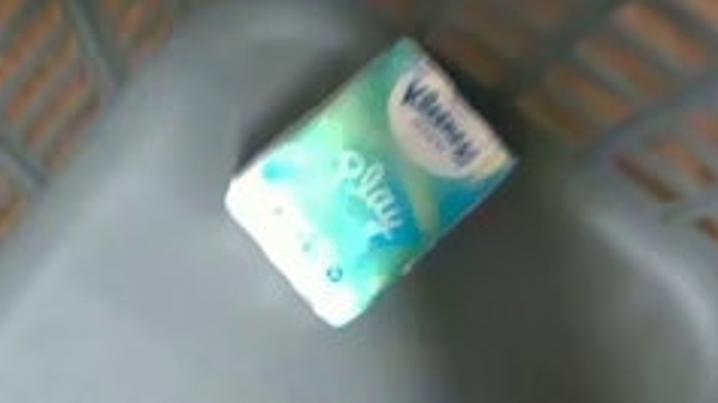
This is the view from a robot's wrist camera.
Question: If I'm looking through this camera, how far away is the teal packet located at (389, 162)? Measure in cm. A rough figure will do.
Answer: I'd say 29 cm.

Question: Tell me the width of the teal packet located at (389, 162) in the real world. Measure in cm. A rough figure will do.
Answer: Maybe 5 cm.

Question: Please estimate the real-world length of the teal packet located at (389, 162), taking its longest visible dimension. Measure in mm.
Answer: Around 76 mm long.

